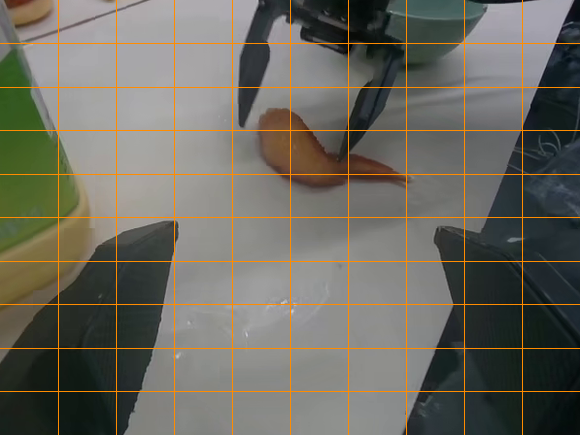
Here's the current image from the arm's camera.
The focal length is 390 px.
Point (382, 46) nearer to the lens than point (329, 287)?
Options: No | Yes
No

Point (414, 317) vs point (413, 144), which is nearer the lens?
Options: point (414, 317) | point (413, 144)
point (414, 317)

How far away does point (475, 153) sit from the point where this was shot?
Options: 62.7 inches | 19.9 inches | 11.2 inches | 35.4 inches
11.2 inches

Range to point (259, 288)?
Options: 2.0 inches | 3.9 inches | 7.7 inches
7.7 inches

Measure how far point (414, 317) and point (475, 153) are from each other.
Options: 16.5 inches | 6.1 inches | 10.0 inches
6.1 inches

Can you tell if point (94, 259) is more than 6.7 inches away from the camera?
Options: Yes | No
No

